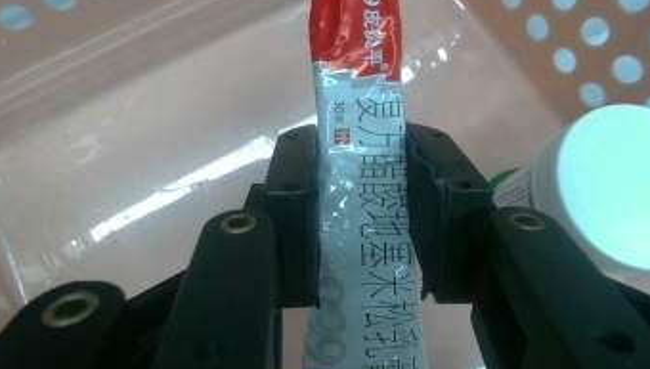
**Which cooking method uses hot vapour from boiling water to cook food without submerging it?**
Steaming

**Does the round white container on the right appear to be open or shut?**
Shut

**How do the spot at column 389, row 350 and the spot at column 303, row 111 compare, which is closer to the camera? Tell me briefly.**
The spot at column 389, row 350 is in front.

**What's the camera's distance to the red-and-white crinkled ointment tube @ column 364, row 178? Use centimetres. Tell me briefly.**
Estimated at 9.5 centimeters.

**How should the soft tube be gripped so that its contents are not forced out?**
Gently, with light, even pressure

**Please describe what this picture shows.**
Two black gripper jaws hold a red and white tube with Chinese writing above a clear plastic surface, with a white-topped container on the right and an orange-brown surface with pale spots behind.

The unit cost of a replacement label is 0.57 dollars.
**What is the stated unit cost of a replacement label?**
The stated unit cost is 0.57 dollars.

